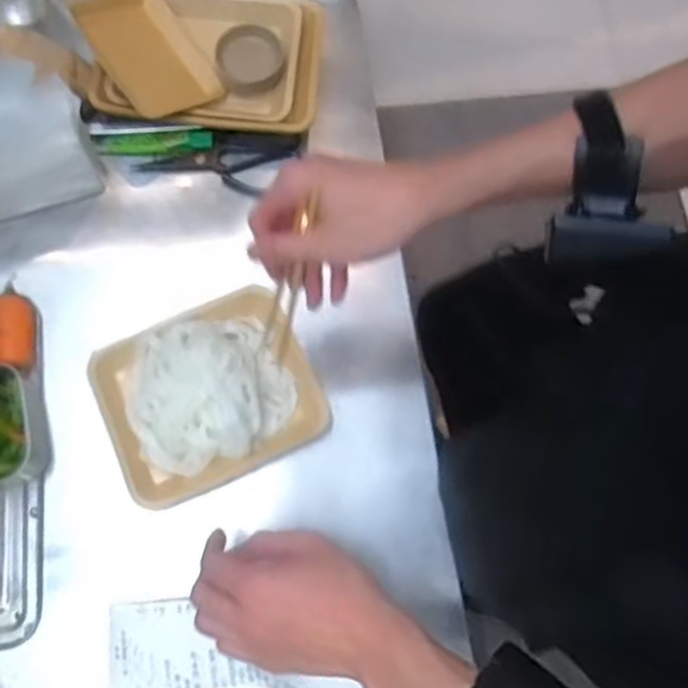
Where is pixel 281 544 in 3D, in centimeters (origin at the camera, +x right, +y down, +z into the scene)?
(-5.0, 14.7, 60.6)

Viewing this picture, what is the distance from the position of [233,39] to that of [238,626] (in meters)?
0.571

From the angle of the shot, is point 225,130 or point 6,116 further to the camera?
point 225,130

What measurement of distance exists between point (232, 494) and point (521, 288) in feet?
1.153

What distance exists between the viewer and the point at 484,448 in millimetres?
729

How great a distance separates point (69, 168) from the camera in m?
0.735

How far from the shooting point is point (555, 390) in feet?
2.126

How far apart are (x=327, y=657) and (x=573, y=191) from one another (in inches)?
14.26

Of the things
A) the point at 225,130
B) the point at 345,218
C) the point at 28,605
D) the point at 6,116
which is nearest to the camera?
the point at 345,218

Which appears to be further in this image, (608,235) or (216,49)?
(216,49)

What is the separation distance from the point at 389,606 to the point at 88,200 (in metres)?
0.519

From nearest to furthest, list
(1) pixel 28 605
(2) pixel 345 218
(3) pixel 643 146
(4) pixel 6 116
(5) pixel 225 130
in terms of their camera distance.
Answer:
(3) pixel 643 146 < (2) pixel 345 218 < (4) pixel 6 116 < (1) pixel 28 605 < (5) pixel 225 130

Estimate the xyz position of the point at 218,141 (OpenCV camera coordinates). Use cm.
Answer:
(-14.0, -22.7, 82.9)

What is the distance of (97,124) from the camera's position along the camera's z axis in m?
0.810

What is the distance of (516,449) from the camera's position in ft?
2.208

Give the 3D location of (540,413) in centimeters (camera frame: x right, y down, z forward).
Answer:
(15.3, 5.1, 65.9)

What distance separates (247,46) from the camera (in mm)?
796

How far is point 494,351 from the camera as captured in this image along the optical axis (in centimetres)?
81.4

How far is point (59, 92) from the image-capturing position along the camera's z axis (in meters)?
0.669

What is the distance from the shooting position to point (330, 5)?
2.872 ft

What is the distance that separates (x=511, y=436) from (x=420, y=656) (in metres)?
0.207

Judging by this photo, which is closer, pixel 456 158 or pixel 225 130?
pixel 456 158
